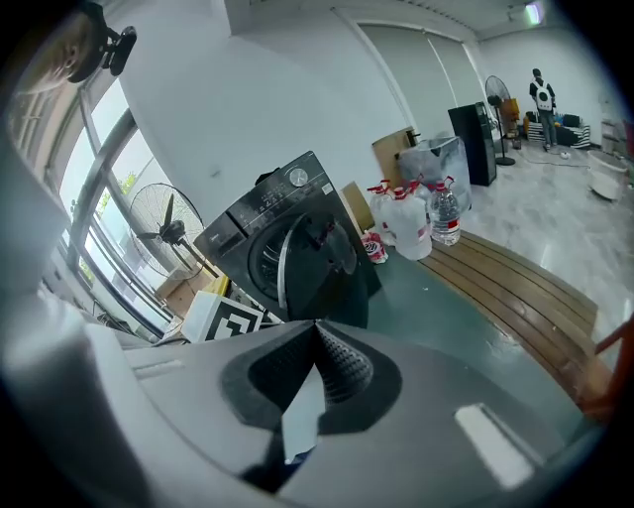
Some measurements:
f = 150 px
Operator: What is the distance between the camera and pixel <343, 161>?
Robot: approx. 1249 mm
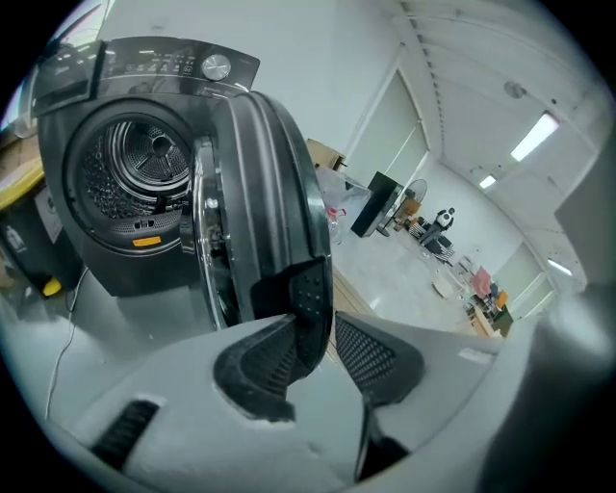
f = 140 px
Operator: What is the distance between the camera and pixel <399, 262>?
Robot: approx. 2377 mm
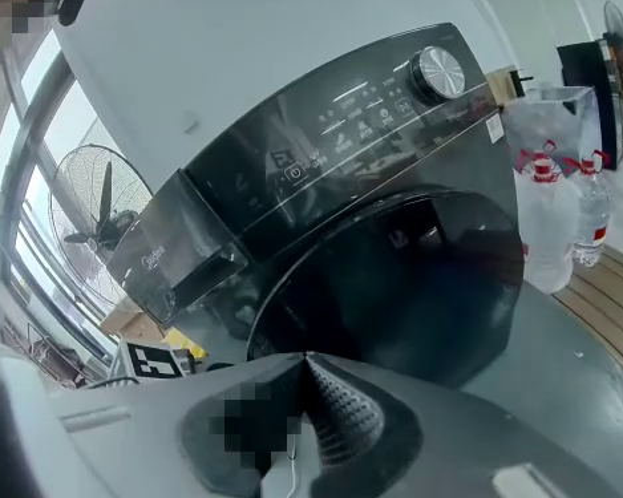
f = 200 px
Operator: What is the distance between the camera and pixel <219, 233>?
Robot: approx. 202 mm
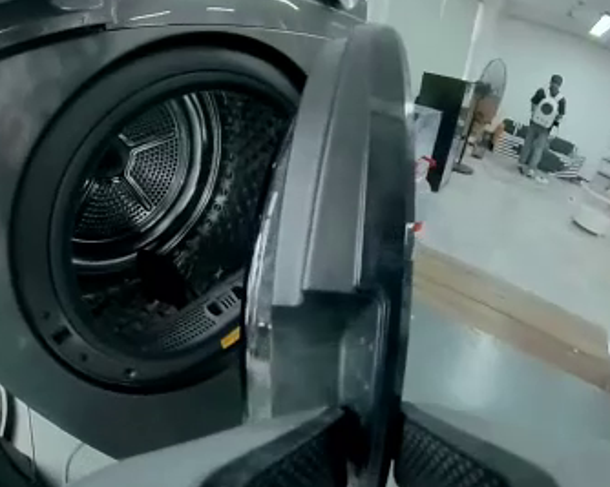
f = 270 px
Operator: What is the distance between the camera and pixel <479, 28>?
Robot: approx. 3558 mm
